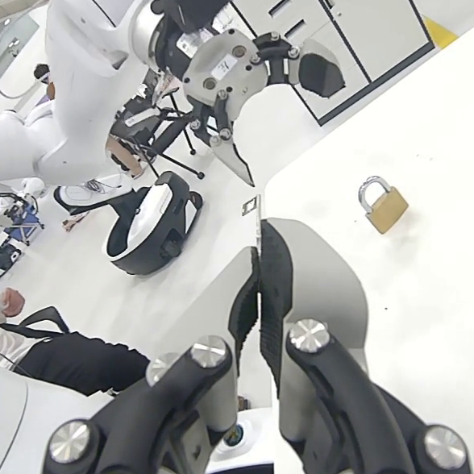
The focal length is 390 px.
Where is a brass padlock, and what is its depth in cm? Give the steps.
Pixel: (388, 206)
Endpoints: (366, 215), (394, 188)
Span in the image = sqrt((394 - 366)^2 + (215 - 188)^2) = 39 px
True span: about 4.2 cm
Depth = focal length * true span / span in the image = 390 * 4.2 / 39 = 42.0 cm
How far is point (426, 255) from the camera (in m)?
0.370
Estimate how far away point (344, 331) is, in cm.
9.3
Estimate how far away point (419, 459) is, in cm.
6.8
